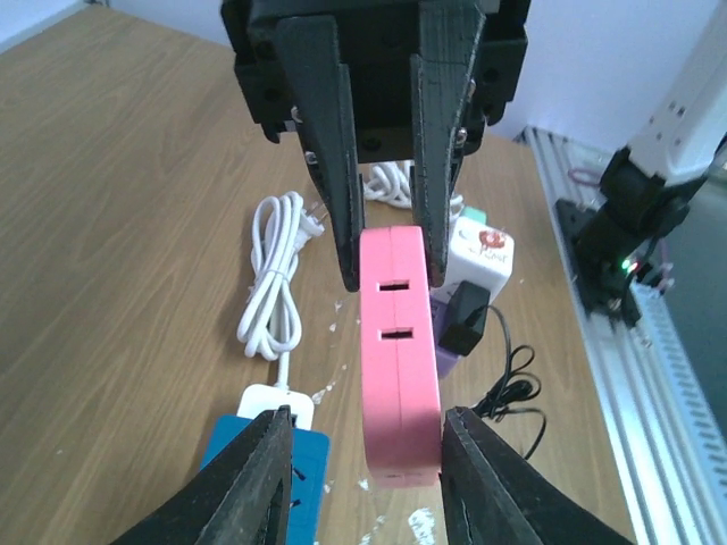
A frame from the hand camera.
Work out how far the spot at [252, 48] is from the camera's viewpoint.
0.148 m.
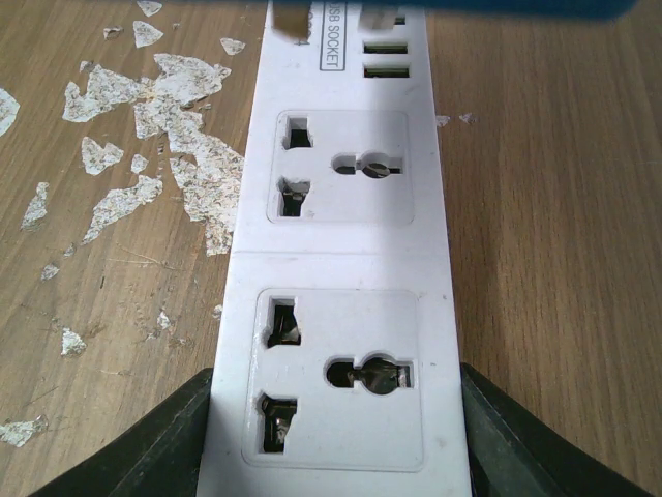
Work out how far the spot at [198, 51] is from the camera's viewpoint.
0.162 m.
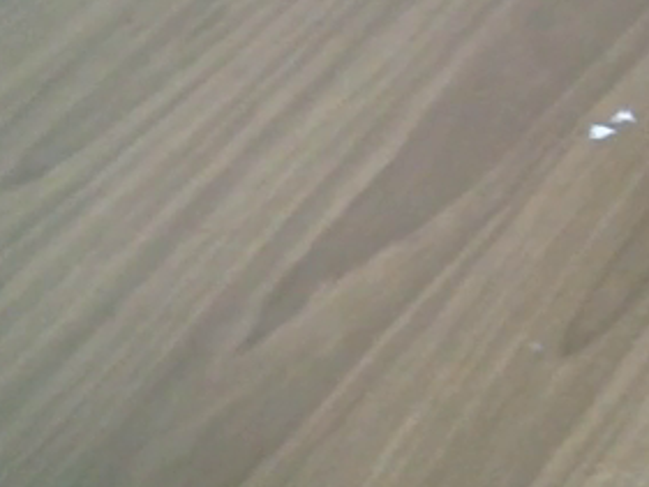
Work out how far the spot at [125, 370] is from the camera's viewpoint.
0.258 m.
